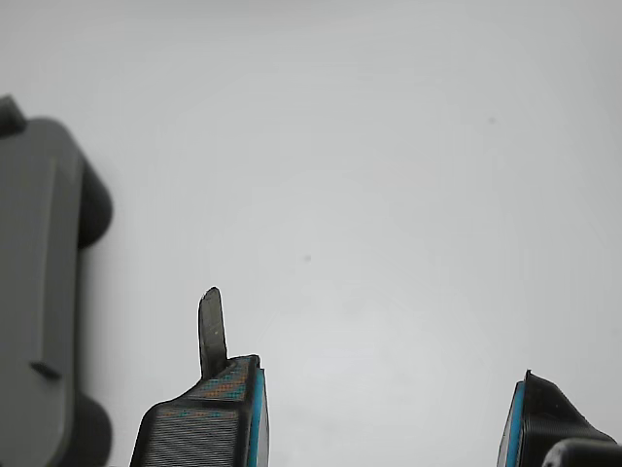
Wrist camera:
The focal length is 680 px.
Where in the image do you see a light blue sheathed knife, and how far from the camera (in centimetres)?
I can't spot any light blue sheathed knife.

